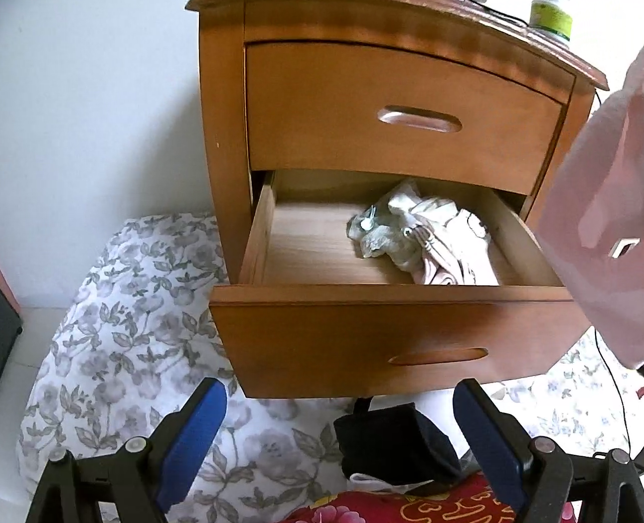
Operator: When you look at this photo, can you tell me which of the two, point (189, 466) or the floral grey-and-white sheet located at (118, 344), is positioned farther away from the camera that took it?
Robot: floral grey-and-white sheet located at (118, 344)
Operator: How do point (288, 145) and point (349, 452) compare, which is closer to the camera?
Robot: point (349, 452)
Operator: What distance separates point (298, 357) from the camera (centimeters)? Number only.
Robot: 23.8
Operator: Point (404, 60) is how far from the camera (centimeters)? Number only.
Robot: 25.8
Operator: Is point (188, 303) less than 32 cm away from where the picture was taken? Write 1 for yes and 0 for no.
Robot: 0
